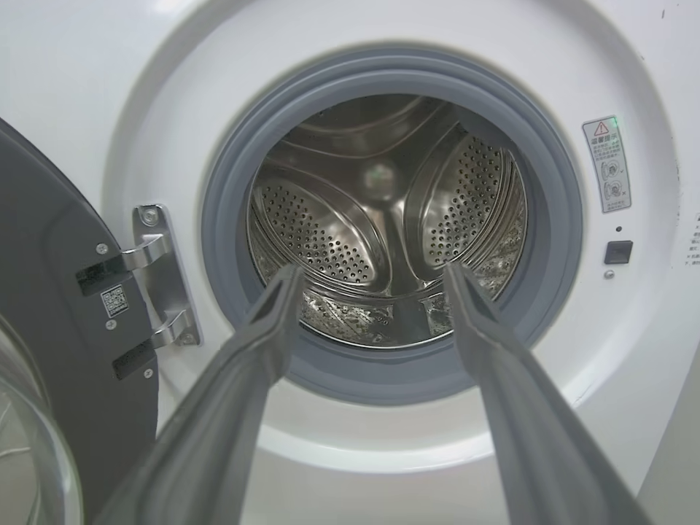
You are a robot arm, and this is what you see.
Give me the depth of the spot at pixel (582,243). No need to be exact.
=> ~0.31 meters
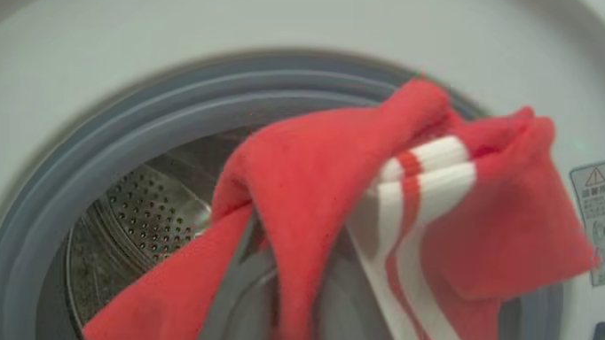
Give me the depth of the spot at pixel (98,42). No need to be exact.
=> ~0.20 meters
